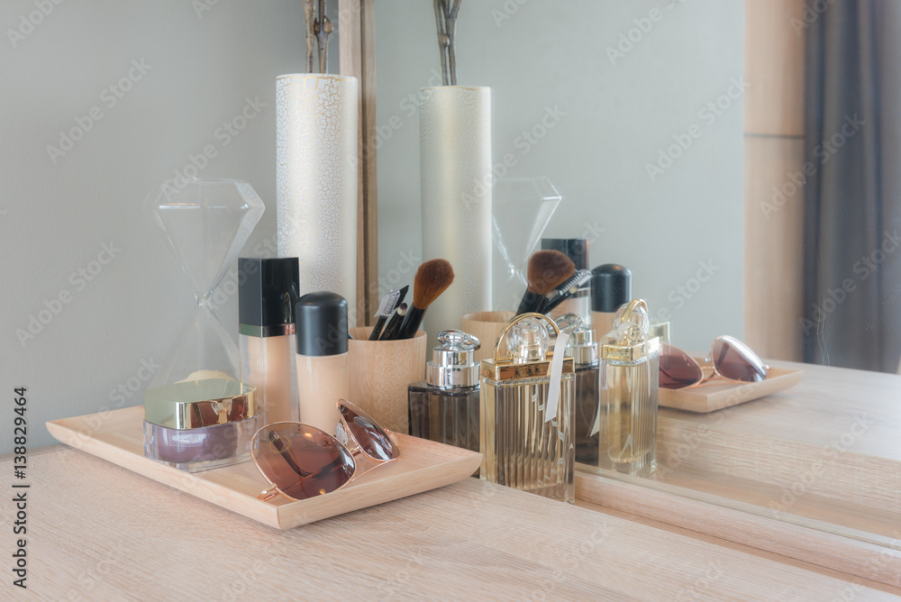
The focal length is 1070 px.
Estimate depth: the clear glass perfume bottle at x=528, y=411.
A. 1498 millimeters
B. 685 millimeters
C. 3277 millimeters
B
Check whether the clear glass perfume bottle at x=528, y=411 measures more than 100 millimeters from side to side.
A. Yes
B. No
B
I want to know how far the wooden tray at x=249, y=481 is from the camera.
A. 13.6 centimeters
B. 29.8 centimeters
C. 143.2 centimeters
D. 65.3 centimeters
D
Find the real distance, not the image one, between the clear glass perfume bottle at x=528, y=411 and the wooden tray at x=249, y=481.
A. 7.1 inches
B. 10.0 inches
A
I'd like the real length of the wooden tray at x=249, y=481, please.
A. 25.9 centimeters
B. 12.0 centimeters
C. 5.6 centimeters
A
